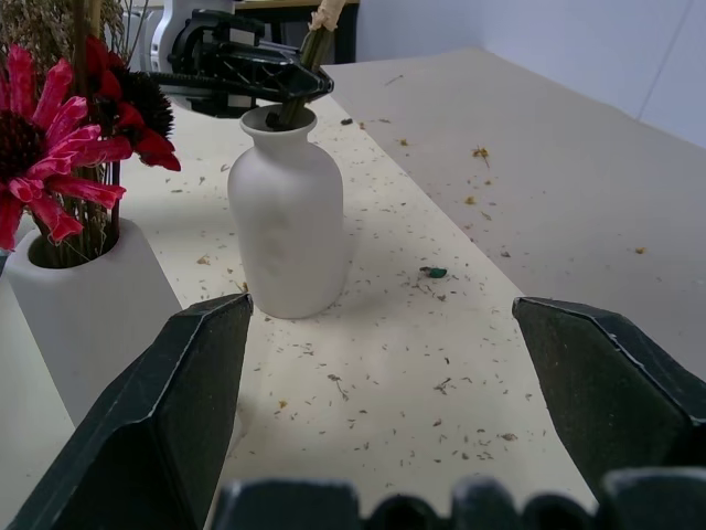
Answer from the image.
nearer to lens (point (595, 314) / point (102, 298)): Point (595, 314).
estimated depth of point (495, 250): 38.9 cm.
distance camera to point (676, 18): 54.8 cm.
farther item, point (418, 271) vs point (107, 283): Point (418, 271).
straight-line distance point (102, 366) to point (595, 314): 16.1 cm.
distance from point (107, 283) to point (495, 250): 32.2 cm.
true distance point (676, 18) to point (102, 298): 71.6 cm.
